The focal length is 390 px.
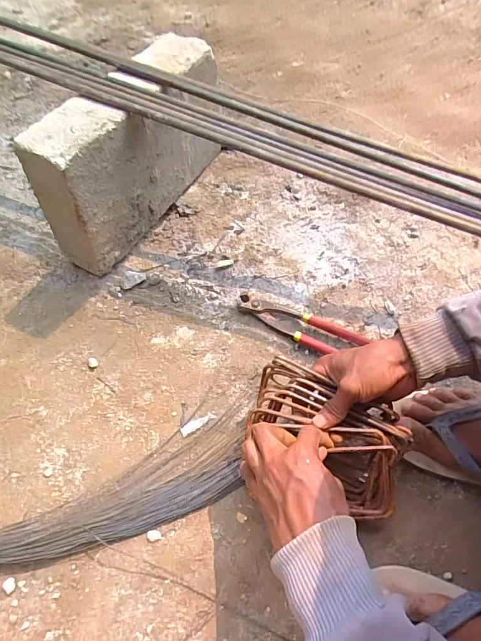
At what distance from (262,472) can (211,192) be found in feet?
1.756

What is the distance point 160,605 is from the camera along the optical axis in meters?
0.389

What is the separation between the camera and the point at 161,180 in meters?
0.626

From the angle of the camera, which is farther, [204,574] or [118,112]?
[118,112]

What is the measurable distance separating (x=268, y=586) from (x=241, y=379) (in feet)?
0.770

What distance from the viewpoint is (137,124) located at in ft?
1.680

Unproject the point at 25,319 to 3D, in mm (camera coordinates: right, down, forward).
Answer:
(-313, 0, 566)

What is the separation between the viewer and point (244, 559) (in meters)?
0.412

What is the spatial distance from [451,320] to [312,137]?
0.902ft

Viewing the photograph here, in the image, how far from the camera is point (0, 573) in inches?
15.89

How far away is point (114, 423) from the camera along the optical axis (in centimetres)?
49.3

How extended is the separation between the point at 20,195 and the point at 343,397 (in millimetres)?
659

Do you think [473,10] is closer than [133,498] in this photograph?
No

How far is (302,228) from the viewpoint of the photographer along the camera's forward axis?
2.165 ft

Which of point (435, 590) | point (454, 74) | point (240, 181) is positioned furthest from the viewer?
point (454, 74)

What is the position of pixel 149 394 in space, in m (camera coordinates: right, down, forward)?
(-0.122, 0.099, 0.514)

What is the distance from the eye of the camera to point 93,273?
599 mm

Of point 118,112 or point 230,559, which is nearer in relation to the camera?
point 230,559

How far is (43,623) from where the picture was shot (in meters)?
0.382

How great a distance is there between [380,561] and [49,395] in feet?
1.459

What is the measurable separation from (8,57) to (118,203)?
226 mm

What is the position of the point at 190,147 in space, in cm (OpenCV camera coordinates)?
(-8.4, -29.2, 66.0)

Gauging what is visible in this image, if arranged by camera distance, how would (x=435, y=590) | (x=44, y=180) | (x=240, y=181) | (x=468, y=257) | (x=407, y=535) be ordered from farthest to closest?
(x=240, y=181) → (x=468, y=257) → (x=44, y=180) → (x=407, y=535) → (x=435, y=590)
